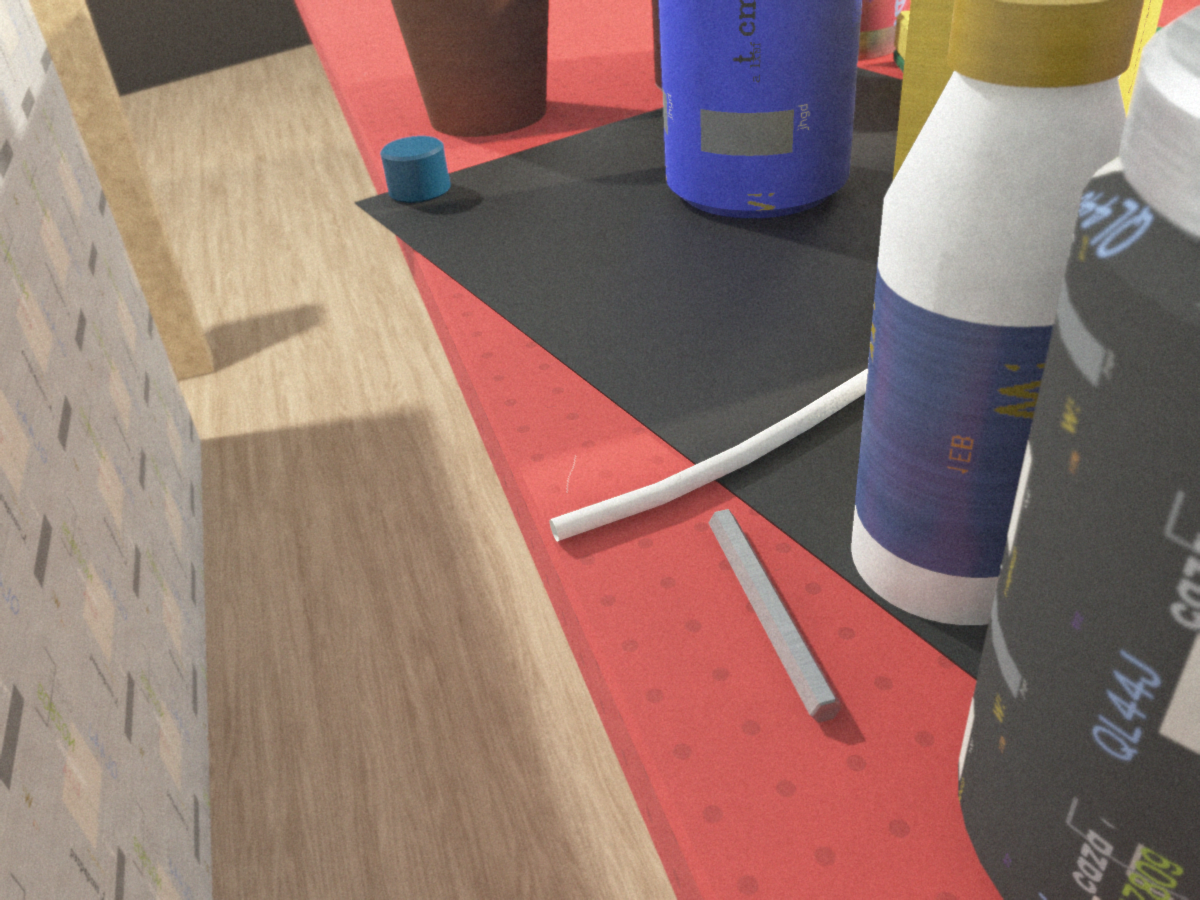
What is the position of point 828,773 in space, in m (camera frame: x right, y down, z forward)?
(0.046, 0.065, 0.203)

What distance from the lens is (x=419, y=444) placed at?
1.598 metres

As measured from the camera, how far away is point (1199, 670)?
4.70 inches

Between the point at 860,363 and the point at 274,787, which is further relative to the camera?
the point at 274,787

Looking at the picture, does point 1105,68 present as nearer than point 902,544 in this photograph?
Yes

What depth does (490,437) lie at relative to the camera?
1.064 feet

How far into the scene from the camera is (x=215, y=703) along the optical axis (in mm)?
1205

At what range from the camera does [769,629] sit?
0.229 metres

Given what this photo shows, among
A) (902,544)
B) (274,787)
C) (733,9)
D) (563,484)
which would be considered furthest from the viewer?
(274,787)

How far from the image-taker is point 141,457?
1204 mm

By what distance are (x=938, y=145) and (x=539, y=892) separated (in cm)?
94.2

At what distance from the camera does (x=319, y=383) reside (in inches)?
69.63

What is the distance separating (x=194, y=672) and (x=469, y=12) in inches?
37.12

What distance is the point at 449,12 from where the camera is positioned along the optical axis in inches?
18.71

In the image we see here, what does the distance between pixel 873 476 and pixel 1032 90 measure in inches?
3.45

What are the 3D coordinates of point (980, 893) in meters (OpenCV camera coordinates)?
(0.068, 0.079, 0.181)

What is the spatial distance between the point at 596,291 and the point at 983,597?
19.4 cm
